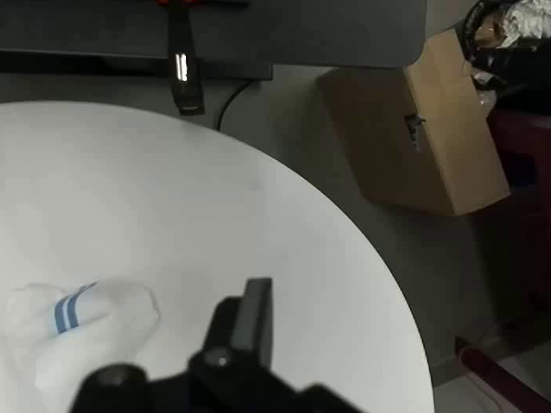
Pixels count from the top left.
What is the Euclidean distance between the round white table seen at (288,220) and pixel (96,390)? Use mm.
593 millimeters
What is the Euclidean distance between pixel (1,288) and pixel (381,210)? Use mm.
1043 millimeters
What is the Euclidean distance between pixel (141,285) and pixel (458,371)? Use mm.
1170 millimeters
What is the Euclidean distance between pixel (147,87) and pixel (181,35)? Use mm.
695 millimeters
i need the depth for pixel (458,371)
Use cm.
155.6 centimeters
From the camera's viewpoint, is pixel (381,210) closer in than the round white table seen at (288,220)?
nope
